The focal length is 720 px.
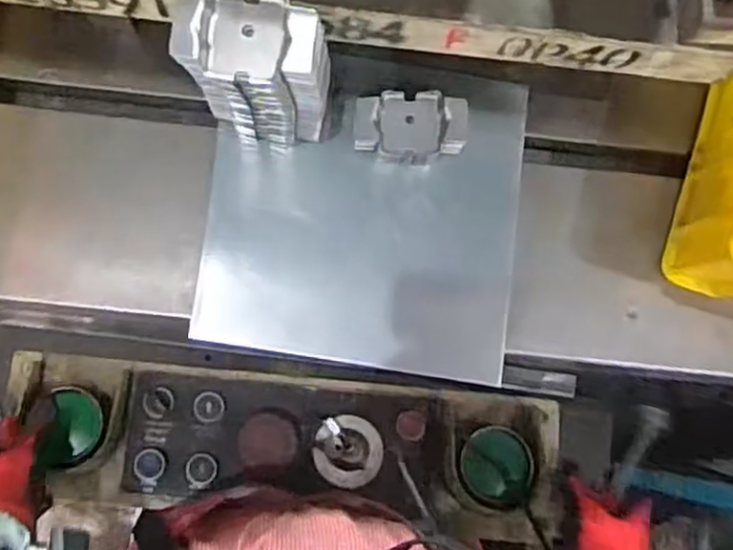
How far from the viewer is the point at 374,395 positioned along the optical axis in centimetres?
73.3

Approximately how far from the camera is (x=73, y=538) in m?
0.54

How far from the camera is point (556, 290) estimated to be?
66.9 cm

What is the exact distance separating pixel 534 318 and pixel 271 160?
27.6 centimetres

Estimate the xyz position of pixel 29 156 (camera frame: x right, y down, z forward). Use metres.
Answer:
(-0.294, -0.104, 0.613)

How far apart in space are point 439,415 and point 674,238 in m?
0.27

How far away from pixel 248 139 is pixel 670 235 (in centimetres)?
37.4

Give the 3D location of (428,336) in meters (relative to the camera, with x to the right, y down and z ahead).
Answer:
(0.052, 0.053, 0.623)

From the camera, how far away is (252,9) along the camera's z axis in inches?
17.86

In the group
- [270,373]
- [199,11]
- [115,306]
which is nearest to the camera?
[199,11]

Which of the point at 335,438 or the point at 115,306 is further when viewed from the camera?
the point at 335,438

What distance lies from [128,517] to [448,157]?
1.511 ft

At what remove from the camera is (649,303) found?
25.31 inches

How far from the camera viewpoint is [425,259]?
24.53 inches

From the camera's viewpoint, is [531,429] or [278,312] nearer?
[278,312]

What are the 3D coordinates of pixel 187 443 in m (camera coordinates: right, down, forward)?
(-0.181, 0.171, 0.718)

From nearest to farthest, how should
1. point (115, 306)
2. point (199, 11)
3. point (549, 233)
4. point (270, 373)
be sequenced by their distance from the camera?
point (199, 11)
point (115, 306)
point (549, 233)
point (270, 373)

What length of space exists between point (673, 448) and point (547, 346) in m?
0.80

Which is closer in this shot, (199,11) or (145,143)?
(199,11)

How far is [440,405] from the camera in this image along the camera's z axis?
2.439ft

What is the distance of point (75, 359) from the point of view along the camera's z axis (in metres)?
0.72

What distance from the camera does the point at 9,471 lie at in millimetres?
576

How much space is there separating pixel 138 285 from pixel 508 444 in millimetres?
380
